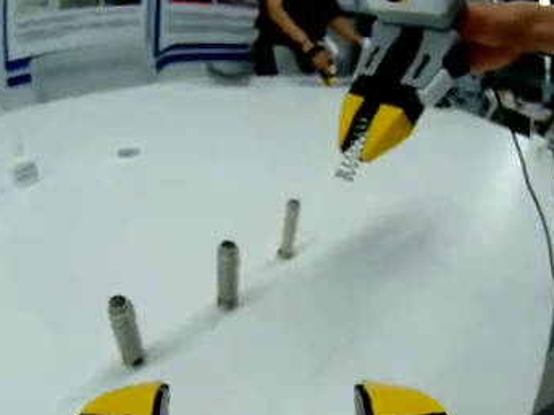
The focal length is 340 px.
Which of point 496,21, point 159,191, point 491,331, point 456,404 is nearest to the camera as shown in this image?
point 456,404

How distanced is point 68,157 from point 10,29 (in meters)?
1.699

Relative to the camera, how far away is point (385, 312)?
0.882 feet

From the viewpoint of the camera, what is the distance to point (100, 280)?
0.851ft

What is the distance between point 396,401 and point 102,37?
2314mm

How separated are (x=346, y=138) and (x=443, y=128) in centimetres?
88.2

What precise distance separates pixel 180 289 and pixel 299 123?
1.850 feet

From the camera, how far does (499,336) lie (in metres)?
0.248

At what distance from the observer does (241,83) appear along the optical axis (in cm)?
115.8

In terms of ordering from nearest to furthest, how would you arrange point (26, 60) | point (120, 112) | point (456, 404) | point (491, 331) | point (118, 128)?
point (456, 404), point (491, 331), point (118, 128), point (120, 112), point (26, 60)

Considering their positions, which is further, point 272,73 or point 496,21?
point 272,73

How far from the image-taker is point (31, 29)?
55.04 inches

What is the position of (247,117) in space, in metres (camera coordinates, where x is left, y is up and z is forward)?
(0.063, 0.203, 0.748)

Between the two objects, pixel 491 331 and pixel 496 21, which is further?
pixel 491 331

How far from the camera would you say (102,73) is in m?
0.930

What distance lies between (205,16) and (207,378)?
256.4cm

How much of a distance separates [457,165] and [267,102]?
20.72 inches

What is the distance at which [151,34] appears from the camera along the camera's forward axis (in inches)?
78.42

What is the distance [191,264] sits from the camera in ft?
0.966

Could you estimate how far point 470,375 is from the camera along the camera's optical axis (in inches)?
8.36

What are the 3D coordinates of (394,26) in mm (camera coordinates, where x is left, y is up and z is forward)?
(-103, 156, 254)

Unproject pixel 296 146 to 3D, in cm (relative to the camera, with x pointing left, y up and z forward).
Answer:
(-3.5, 11.0, 60.6)
